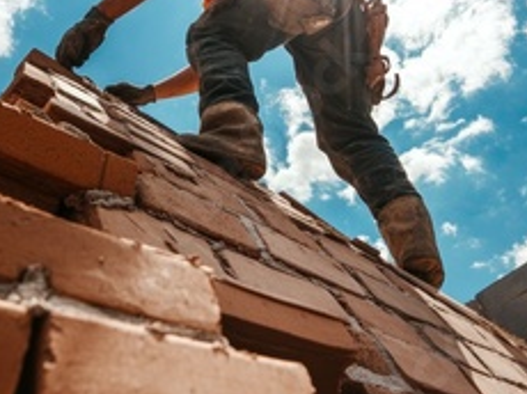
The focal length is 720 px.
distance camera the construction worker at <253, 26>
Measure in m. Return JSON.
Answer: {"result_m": 1.807}
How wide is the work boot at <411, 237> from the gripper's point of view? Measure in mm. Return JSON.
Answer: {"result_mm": 126}
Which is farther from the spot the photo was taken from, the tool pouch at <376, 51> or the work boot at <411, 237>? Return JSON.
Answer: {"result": "tool pouch"}
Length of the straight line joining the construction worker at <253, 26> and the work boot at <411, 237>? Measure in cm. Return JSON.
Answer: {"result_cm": 66.0}
